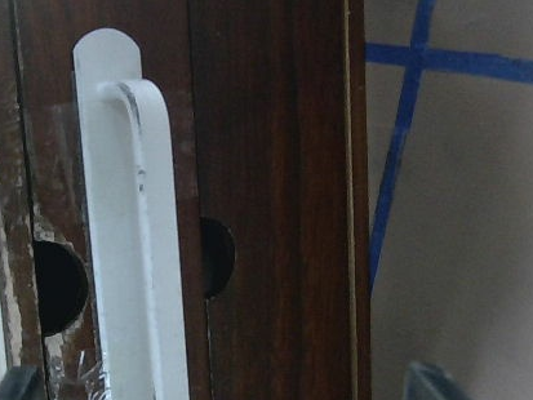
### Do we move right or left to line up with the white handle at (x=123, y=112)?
Left.

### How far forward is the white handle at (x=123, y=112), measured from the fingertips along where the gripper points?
Around 93 mm.

